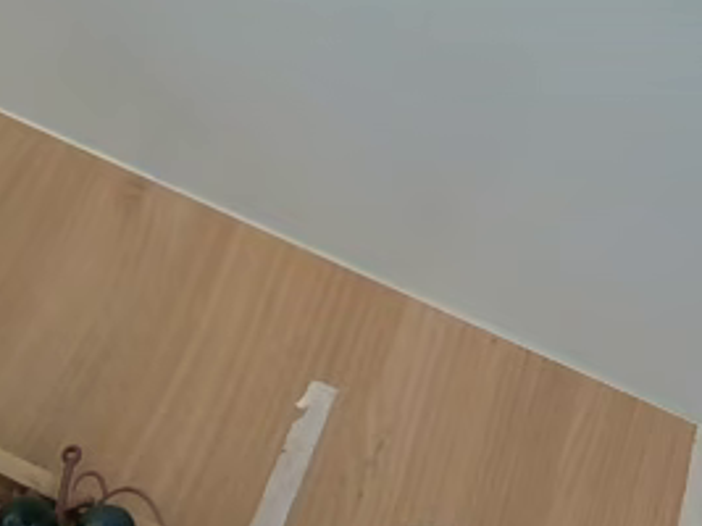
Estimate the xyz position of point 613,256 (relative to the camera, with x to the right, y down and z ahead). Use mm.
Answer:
(97, -2, 397)

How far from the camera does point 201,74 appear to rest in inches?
15.44

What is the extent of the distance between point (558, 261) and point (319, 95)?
11.4 centimetres

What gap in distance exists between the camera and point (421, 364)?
0.44 meters

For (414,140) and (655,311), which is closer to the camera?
(414,140)

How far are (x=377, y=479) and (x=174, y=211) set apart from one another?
0.15m

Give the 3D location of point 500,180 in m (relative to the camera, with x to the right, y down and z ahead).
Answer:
(0.054, -0.030, 0.384)

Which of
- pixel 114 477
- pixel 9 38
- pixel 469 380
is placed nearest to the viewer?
pixel 114 477

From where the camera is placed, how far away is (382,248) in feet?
1.45

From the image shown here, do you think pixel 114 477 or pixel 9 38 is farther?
pixel 9 38

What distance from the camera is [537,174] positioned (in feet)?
1.23

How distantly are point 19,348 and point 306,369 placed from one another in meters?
0.12

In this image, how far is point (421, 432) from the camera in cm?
42.5

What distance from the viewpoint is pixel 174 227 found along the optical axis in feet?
1.46

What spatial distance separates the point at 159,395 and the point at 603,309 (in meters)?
0.18

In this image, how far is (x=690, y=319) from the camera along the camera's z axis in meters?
0.41

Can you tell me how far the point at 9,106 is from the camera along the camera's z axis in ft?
1.47

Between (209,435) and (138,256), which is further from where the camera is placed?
(138,256)

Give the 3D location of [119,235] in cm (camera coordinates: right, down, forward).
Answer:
(-10.1, -1.2, 43.6)

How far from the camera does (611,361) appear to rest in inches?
17.67

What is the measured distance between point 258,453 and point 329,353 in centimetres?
5.6

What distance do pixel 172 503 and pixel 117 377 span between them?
0.06 meters

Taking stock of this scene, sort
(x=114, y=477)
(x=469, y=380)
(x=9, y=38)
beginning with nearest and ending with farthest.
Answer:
(x=114, y=477) < (x=9, y=38) < (x=469, y=380)
